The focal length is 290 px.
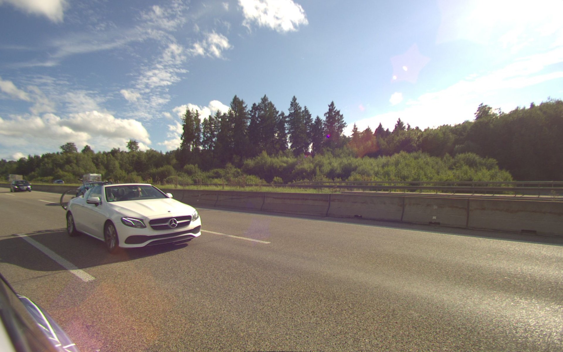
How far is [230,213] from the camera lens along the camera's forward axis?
13.3 metres

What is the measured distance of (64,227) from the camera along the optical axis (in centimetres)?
809

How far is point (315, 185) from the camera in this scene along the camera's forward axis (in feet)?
123

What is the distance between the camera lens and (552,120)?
72.8m

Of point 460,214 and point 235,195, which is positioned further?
point 235,195

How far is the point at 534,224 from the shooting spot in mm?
7325

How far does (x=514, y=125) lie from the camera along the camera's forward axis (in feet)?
256

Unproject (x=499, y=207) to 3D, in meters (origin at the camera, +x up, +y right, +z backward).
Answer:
(-0.84, 5.96, -7.84)

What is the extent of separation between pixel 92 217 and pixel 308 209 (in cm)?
748

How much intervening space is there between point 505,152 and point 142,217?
96114 mm

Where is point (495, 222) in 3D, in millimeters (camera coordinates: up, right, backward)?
(-1223, 5845, -7809)

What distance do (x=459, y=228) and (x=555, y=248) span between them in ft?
7.28

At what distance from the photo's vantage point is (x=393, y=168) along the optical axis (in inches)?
2545

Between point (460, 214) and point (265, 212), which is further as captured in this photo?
point (265, 212)

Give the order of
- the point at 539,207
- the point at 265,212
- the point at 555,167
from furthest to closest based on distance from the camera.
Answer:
the point at 555,167, the point at 265,212, the point at 539,207

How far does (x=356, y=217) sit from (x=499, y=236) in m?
4.11

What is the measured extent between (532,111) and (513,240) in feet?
281

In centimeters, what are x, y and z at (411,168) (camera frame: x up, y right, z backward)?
(150, 3153, -6877)

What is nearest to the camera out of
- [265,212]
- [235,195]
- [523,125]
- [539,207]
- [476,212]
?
[539,207]

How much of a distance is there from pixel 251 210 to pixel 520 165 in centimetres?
8789

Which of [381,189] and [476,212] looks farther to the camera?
[381,189]

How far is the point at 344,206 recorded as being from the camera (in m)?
10.8

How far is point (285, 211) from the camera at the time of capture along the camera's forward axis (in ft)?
40.9
